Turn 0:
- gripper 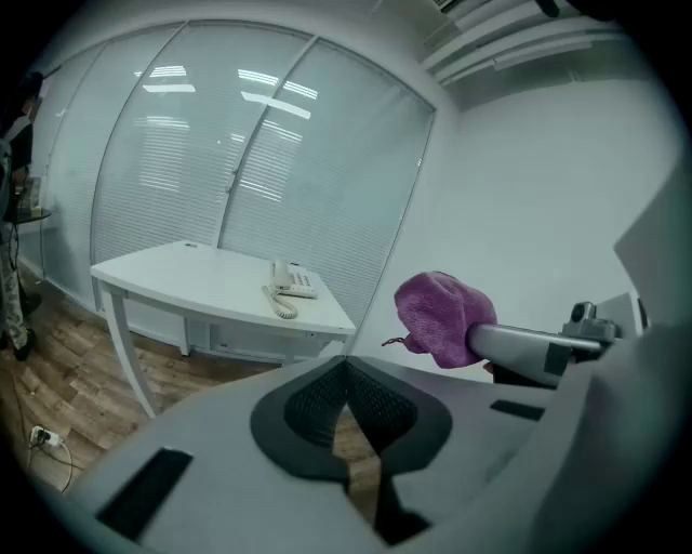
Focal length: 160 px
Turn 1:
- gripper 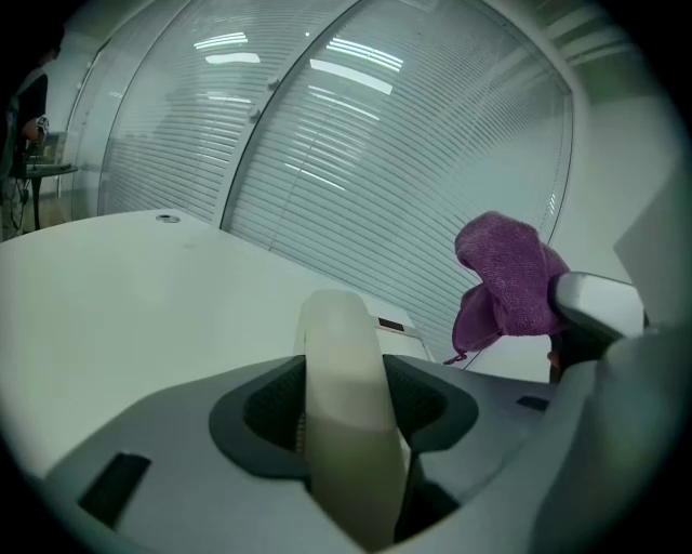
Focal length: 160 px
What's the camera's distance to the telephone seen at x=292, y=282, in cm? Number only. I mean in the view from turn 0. 56.5
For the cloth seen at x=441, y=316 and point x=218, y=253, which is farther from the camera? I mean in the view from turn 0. point x=218, y=253
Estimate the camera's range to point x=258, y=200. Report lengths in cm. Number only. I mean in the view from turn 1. 40.6
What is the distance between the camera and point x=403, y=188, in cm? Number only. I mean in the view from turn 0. 105.4
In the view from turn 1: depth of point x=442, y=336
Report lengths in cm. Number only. 55.2
